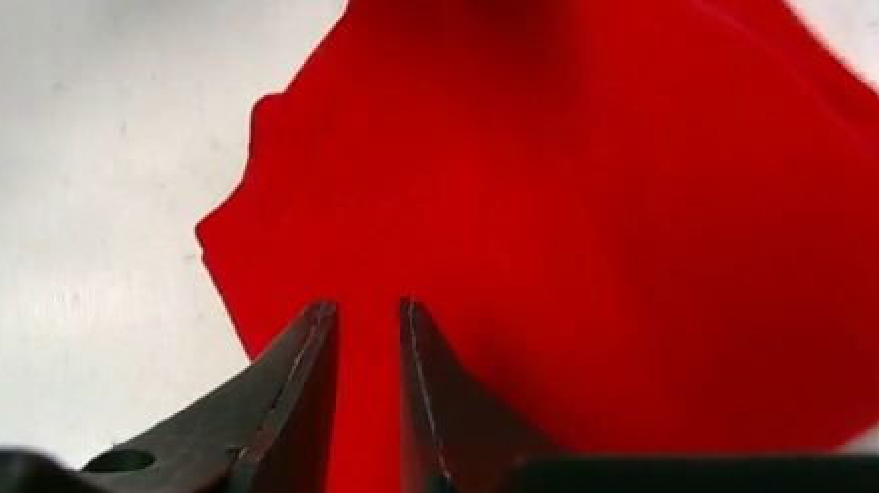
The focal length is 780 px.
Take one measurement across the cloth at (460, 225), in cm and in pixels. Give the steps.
Real size ≈ 19.6 cm
Edge pixels: (239, 331), (827, 51)
Size in pixels = √((827 − 239)² + (331 − 51)²) = 651 px
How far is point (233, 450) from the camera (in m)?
0.079
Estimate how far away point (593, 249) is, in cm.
19.1
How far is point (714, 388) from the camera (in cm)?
17.4
